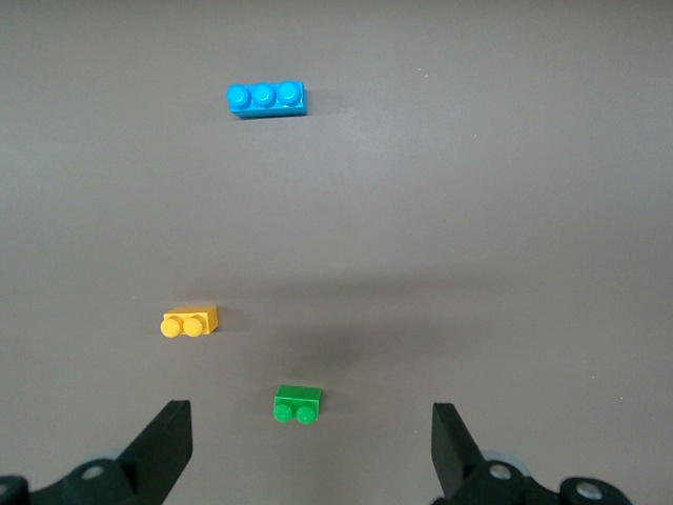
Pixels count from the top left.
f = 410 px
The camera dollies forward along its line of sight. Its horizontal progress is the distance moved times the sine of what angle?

About 8 deg

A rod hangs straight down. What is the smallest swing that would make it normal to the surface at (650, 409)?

About 0 deg

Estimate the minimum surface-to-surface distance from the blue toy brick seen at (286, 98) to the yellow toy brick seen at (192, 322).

About 26.3 cm

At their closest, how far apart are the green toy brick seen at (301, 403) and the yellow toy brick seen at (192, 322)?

About 12.7 cm

